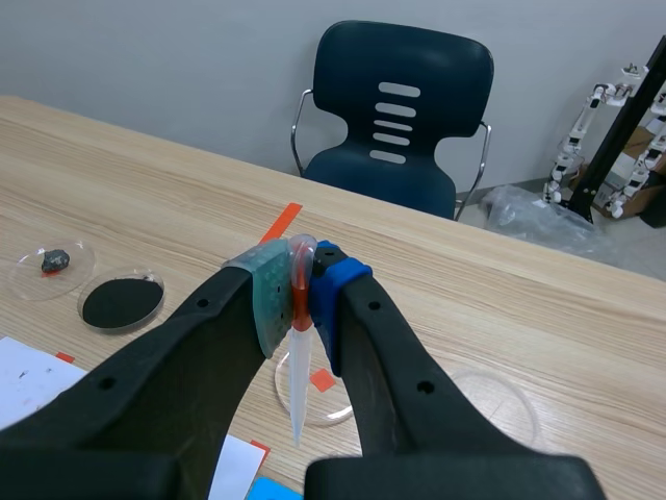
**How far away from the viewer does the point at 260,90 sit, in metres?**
approximately 1.116 m

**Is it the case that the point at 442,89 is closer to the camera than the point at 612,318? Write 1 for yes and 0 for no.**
0

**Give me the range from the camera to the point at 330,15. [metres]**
approximately 1.024 m

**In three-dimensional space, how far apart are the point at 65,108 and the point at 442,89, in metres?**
approximately 0.948 m

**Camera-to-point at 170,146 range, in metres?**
approximately 0.672 m

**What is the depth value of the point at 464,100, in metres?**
approximately 0.981 m

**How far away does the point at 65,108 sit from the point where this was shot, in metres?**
approximately 1.017 m

